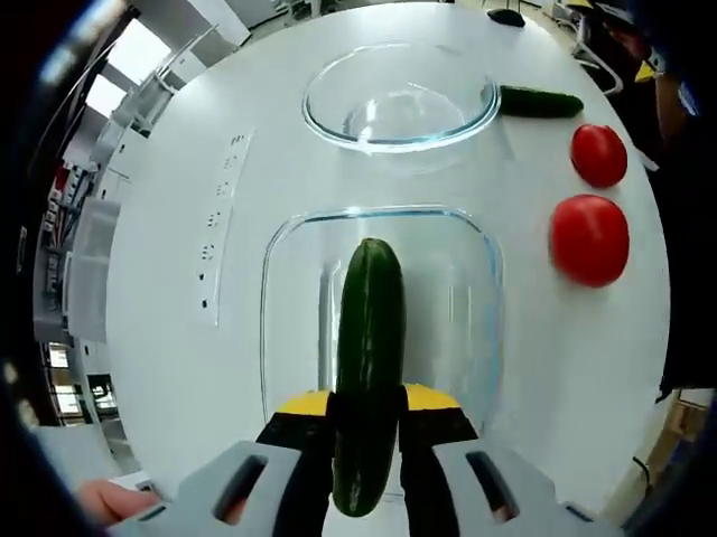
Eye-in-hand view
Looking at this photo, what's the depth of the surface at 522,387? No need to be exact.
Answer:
Depth: 14 centimetres.
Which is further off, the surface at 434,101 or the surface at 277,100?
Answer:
I think the surface at 277,100.
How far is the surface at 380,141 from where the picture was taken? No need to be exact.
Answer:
Looks like 14 centimetres.
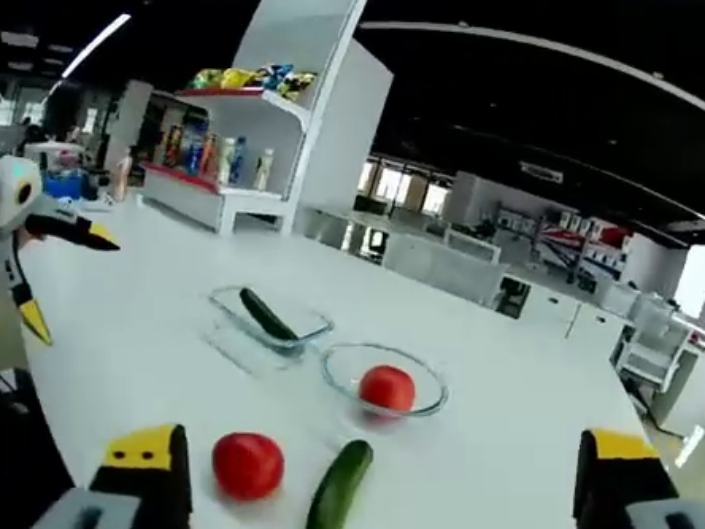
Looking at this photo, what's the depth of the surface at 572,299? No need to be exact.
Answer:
Depth: 196 centimetres.
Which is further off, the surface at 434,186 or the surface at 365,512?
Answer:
I think the surface at 434,186.
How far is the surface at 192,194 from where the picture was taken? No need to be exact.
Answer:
Looks like 118 centimetres.
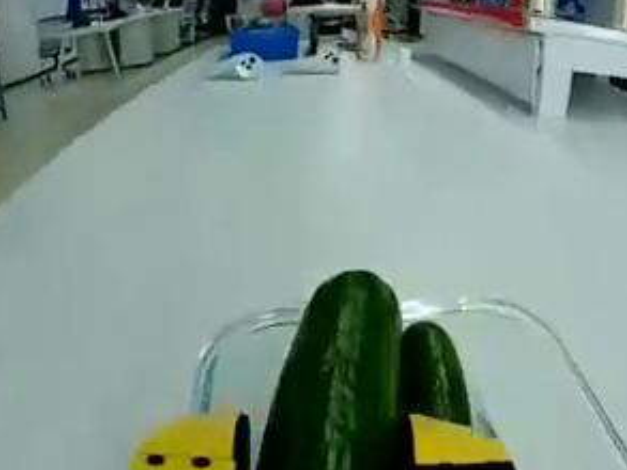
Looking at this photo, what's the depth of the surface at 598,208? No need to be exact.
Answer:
Depth: 38 centimetres.
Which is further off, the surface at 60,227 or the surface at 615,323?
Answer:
I think the surface at 60,227.
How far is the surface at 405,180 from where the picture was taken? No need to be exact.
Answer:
Looks like 44 centimetres.
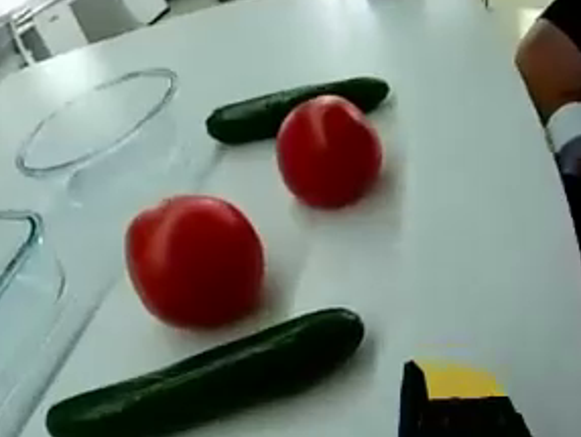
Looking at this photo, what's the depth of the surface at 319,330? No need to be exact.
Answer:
Depth: 18 centimetres.
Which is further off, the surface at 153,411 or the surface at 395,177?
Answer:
I think the surface at 395,177.
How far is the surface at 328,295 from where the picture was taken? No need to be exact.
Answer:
Looks like 23 centimetres.
